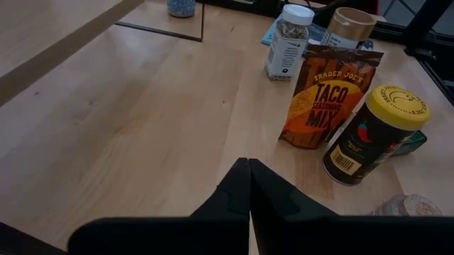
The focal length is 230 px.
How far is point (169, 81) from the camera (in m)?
0.35
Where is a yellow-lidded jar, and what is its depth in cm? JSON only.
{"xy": [376, 134], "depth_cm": 20.7}
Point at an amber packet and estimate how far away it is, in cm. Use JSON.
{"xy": [330, 106], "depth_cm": 24.9}
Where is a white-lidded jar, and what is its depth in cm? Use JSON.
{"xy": [290, 42], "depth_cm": 33.3}
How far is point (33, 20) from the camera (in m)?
0.14
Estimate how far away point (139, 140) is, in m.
0.27
